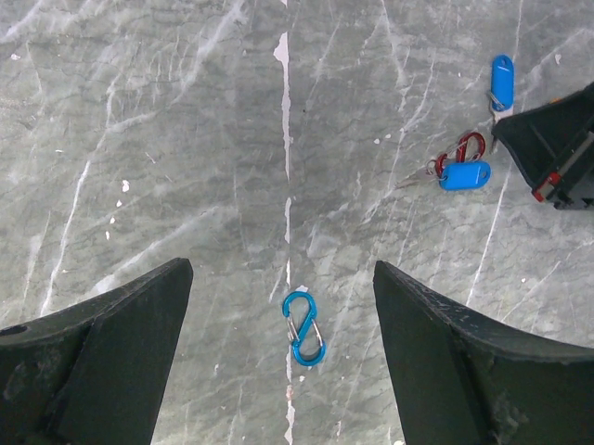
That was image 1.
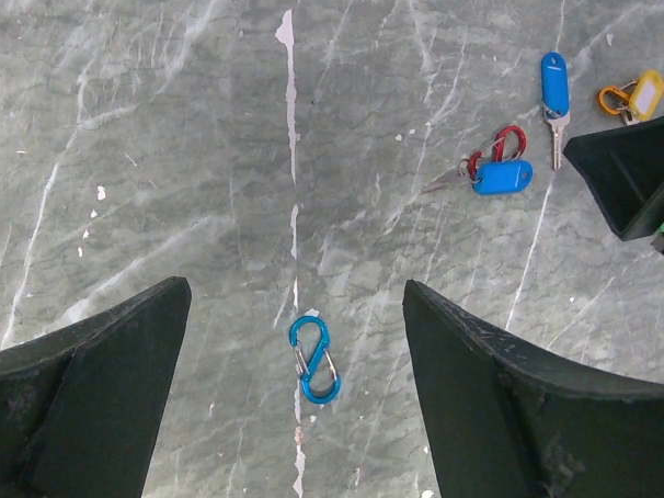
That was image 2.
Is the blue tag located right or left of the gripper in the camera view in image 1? Right
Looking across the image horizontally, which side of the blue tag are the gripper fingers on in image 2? Left
